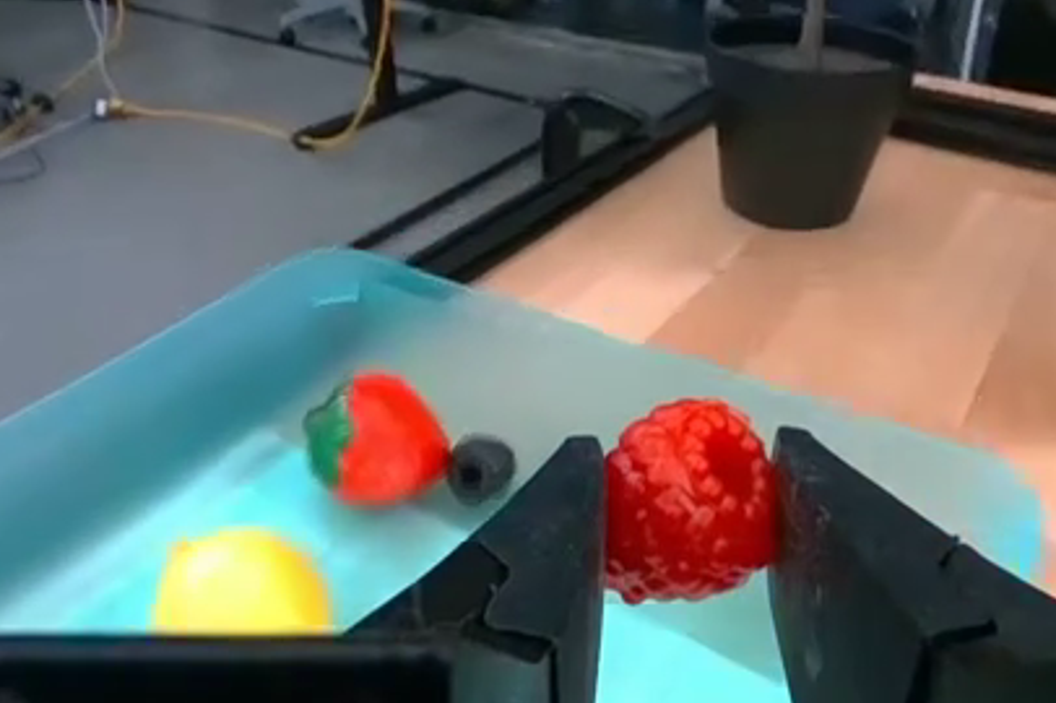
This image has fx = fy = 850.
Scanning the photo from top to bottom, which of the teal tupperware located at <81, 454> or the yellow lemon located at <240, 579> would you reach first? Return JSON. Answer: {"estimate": "the teal tupperware"}
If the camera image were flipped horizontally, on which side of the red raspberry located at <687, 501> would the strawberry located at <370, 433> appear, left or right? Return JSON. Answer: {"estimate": "right"}
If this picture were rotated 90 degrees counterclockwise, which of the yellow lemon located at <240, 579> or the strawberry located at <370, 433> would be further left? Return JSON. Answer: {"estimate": "the strawberry"}
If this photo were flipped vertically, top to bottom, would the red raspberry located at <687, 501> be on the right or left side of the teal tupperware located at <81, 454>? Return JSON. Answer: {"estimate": "right"}
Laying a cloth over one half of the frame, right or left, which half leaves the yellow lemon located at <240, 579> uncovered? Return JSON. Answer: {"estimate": "right"}
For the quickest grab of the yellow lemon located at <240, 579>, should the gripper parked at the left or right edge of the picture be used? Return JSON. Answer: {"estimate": "left"}
